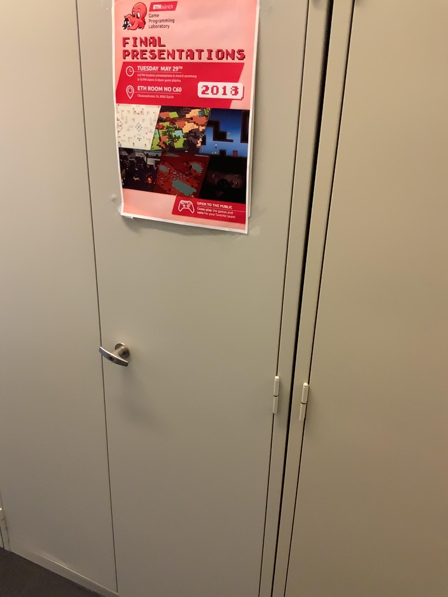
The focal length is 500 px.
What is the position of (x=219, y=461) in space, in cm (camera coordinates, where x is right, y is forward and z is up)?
(-1, 122, -42)

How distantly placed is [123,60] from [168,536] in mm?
1213

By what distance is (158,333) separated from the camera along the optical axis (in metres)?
1.17

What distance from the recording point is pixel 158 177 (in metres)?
1.02

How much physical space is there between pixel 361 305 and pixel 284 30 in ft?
1.64

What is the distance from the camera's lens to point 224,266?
3.39 feet

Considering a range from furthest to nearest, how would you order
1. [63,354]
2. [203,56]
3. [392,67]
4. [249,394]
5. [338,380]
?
[63,354] > [249,394] > [338,380] > [203,56] > [392,67]

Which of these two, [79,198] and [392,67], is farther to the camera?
[79,198]

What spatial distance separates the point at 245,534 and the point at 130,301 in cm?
66

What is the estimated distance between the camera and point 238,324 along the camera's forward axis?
1.07m

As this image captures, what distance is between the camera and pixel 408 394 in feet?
3.11

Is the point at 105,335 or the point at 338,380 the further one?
the point at 105,335

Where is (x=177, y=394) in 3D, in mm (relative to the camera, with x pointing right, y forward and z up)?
(-111, 1205, -248)

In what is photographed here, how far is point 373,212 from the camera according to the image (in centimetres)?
87

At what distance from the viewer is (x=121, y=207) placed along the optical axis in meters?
1.09

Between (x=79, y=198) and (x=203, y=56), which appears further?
(x=79, y=198)

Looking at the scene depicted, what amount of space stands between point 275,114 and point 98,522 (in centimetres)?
129

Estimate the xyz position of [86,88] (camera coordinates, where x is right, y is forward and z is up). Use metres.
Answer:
(-0.28, 1.03, 0.42)

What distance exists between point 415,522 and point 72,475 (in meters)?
0.97

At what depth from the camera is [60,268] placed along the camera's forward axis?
4.06 ft

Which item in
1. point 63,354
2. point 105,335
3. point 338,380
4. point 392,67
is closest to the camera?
point 392,67

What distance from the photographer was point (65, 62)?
1035mm

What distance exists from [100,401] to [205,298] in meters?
0.48
